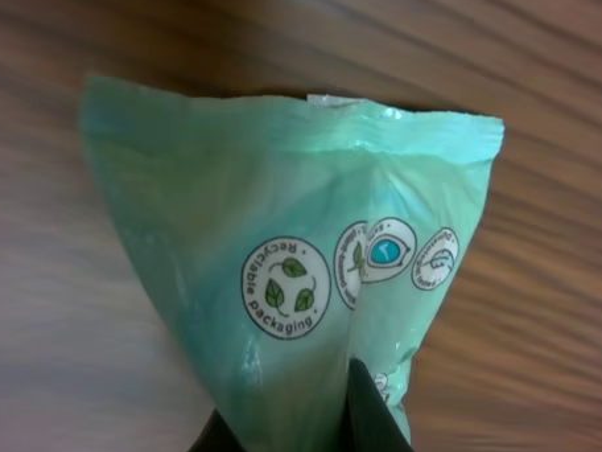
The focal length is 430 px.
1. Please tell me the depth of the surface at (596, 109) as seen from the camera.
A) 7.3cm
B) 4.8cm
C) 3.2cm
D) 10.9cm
D)
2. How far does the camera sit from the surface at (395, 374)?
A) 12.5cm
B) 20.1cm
A)
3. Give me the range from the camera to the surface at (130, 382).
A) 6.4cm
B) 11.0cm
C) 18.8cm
B)
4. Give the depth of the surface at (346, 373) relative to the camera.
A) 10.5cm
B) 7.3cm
B)
